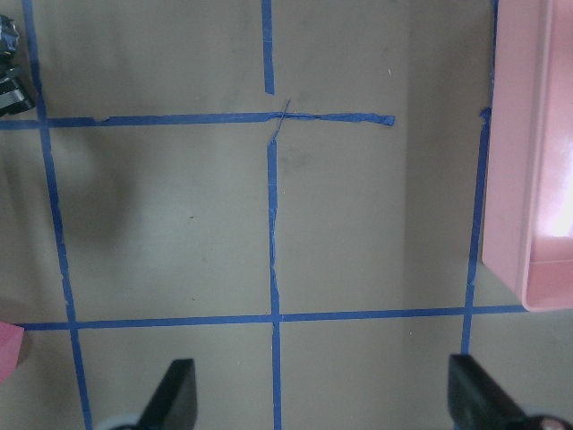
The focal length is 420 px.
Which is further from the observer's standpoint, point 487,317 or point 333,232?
point 487,317

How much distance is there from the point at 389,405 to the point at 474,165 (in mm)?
317

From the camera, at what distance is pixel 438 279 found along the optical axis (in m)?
0.496

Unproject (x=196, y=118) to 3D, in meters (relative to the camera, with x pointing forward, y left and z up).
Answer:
(0.445, 0.097, 0.104)

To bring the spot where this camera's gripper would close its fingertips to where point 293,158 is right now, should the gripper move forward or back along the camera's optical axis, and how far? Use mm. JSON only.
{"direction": "forward", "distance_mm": 297}

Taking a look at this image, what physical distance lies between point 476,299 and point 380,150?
0.219 metres

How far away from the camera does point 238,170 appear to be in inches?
18.06

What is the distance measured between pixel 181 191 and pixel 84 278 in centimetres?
15.5

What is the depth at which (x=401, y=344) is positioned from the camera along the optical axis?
51.4 cm

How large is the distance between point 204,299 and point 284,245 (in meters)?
0.115

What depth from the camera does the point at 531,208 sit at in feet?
1.237

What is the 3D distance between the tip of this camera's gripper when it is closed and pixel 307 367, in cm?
37.9

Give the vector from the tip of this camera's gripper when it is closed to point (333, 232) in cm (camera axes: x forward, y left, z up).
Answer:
(31.8, -4.1, 3.9)

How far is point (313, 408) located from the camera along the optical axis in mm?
530

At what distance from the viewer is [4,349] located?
457 millimetres

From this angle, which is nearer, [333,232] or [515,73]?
[515,73]

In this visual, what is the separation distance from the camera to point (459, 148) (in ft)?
1.510

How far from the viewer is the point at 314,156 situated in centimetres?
45.8

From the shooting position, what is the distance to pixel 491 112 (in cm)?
45.1

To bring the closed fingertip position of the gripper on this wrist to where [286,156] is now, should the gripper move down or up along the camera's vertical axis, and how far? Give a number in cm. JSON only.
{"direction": "up", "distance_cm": 12.4}

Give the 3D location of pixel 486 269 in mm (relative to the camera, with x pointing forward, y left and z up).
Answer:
(495, -237, -63)

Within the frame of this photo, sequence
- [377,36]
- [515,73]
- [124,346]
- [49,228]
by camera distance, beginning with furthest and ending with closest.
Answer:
[124,346]
[49,228]
[377,36]
[515,73]

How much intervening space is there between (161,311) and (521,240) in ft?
1.296

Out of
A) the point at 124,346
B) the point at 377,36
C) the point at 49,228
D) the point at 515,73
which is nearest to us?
the point at 515,73

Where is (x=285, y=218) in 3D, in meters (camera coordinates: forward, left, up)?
(0.473, 0.003, -0.002)

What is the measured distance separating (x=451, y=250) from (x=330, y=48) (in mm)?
266

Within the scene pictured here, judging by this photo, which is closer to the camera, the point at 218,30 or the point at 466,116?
the point at 218,30
